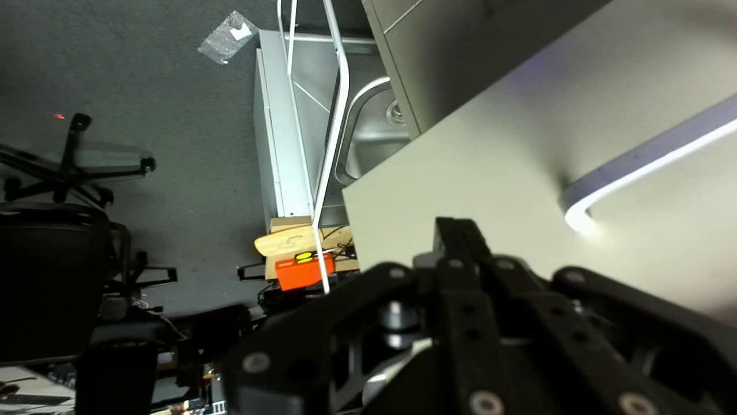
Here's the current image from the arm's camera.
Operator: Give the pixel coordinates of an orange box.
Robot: column 302, row 273
